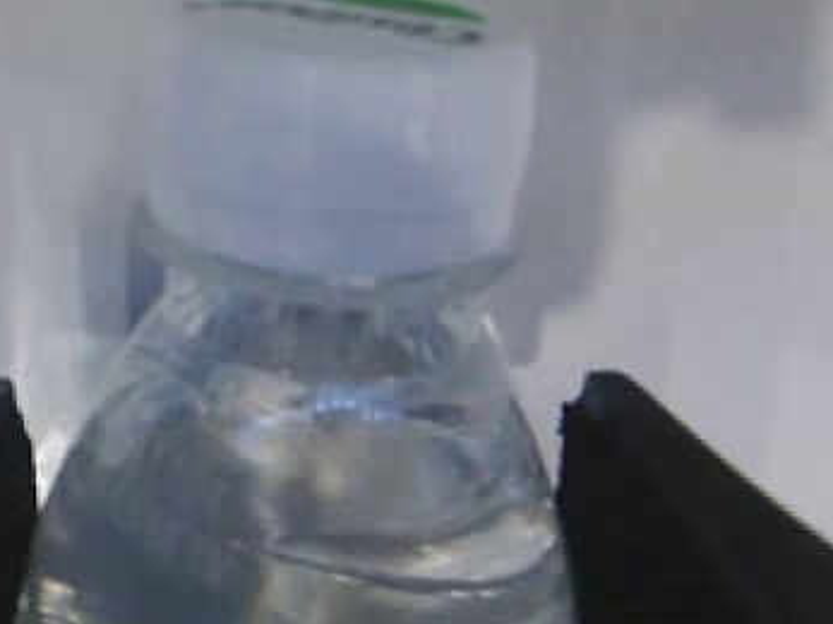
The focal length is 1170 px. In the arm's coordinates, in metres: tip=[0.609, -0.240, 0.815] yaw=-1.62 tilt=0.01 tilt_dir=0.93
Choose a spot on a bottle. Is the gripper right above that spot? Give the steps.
Bottle: at (301, 579)
Going straight down, the gripper lands at: (290, 412)
Error right in the image: about 0.000 m
Error up in the image: about 0.003 m
Image right, in the arm's axes = (cos(yaw), sin(yaw)) = (cos(-1.62), sin(-1.62)) = (-0.049, -0.999)
Image up, in the arm's axes = (-sin(yaw), cos(yaw)) = (0.999, -0.049)
Move = error right * image right + error up * image up = 0.000 * (-0.049, -0.999) + 0.003 * (0.999, -0.049) = (0.003, 0.000) m
New position = tip + move = (0.609, -0.240) + (0.003, 0.000) = (0.612, -0.240) m
Length of the move = sqrt(0.003^2 + 0.000^2) = 0.003 m
Lined up (within 0.02 m)? 0.003 < 0.02, so yes
